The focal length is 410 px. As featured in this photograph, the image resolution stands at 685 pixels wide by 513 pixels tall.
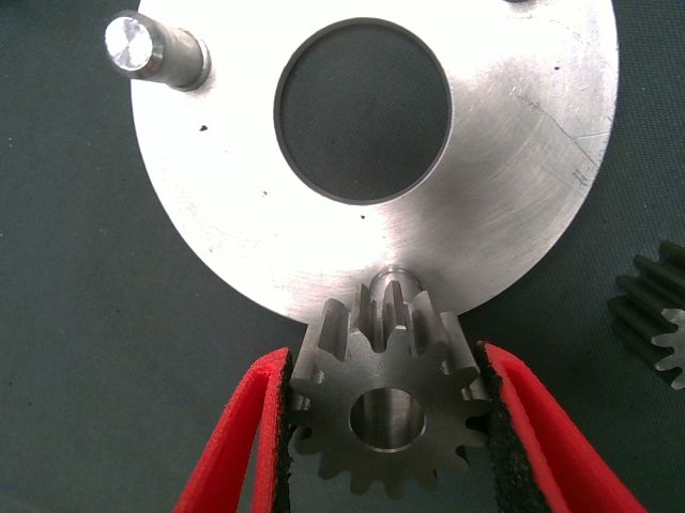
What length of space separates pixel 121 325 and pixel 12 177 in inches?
2.43

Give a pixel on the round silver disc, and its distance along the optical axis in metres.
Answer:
[515,213], 0.121 metres

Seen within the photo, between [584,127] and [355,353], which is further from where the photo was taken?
[584,127]

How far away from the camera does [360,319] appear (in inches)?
3.36

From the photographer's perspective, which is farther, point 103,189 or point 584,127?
point 103,189

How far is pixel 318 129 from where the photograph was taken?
0.124m

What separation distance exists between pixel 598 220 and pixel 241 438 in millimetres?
118

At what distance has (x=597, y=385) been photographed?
143 mm

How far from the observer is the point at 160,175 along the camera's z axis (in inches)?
4.94

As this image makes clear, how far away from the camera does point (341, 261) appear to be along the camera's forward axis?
0.425 ft

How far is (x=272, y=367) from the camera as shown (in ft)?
0.279

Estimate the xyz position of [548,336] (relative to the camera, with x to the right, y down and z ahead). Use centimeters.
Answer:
(6.8, 2.4, 13.8)

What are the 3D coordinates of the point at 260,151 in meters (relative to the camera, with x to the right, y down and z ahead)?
(-0.025, -0.033, 0.121)

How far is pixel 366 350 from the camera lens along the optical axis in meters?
0.080

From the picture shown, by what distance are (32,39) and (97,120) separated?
0.095ft

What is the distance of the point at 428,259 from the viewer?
12.7cm

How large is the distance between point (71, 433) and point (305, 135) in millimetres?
156
